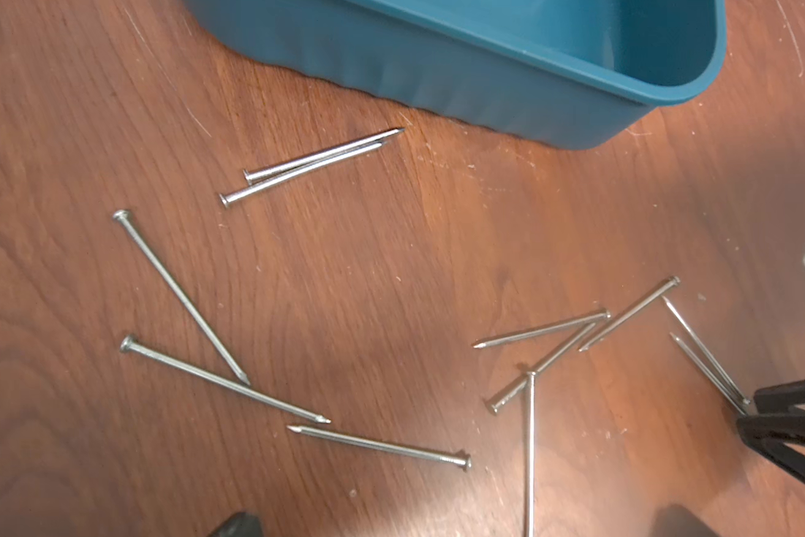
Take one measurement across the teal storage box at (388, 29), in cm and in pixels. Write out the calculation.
True span ≈ 22.0 cm
Edge pixels: (206, 29), (724, 29)
Span in the image = 724 - 206 = 518 px
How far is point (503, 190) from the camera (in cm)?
21.2
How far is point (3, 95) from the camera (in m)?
0.150
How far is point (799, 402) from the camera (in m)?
0.212
